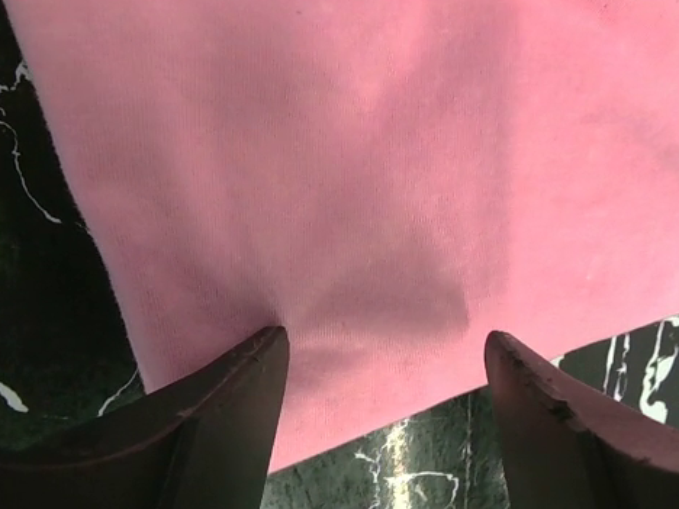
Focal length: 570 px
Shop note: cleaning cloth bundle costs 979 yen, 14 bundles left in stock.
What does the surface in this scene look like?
It is a dark green-black surface with white, marble-like veins.

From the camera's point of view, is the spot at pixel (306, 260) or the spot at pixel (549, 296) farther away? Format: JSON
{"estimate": "spot at pixel (549, 296)"}

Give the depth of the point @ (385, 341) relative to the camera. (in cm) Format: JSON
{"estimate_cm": 15.3}

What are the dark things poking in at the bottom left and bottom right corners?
They are the two fingers of the gripper.

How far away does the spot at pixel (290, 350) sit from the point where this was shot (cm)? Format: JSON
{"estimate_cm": 14.7}

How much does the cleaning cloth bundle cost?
979 yen

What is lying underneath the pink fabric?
A dark marbled surface

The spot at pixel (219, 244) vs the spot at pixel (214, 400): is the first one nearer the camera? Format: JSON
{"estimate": false}

